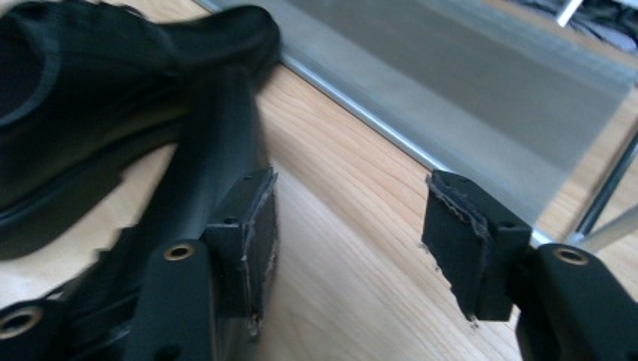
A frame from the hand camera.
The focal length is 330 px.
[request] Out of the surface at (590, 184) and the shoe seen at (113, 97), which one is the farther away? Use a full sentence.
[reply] Comparing the surface at (590, 184) with the shoe seen at (113, 97), the object at greater depth is the surface at (590, 184).
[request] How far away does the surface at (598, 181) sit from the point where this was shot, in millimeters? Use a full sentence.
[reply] The surface at (598, 181) sits 265 mm from the camera.
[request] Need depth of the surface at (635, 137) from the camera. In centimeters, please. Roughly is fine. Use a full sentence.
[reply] The surface at (635, 137) sits 29 cm from the camera.
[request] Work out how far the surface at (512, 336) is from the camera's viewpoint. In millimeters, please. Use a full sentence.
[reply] Measured from the camera, the surface at (512, 336) is 195 mm away.
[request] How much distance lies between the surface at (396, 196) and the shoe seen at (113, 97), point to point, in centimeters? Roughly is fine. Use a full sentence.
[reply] Measured in 3D, the distance from the surface at (396, 196) to the shoe seen at (113, 97) is 20 cm.
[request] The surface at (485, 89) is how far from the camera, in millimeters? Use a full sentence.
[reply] Relative to the camera, the surface at (485, 89) sits at a depth of 323 mm.
